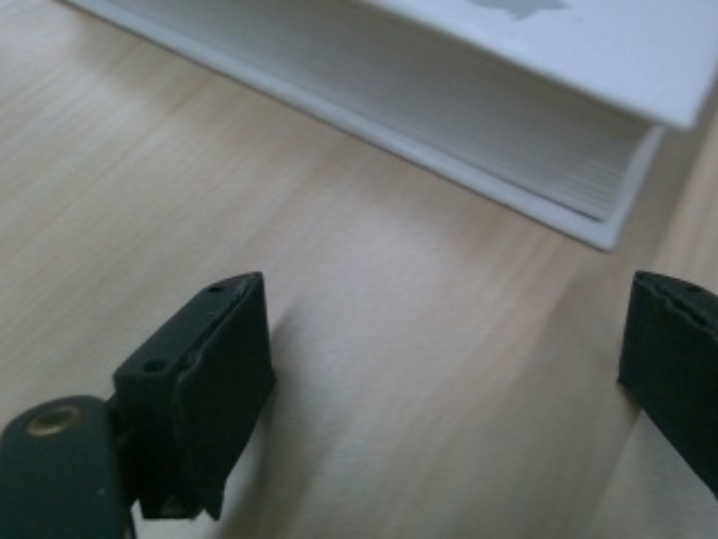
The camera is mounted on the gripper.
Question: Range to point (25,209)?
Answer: About 13.2 cm.

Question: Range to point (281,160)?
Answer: About 13.3 cm.

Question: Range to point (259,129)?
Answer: About 13.8 cm.

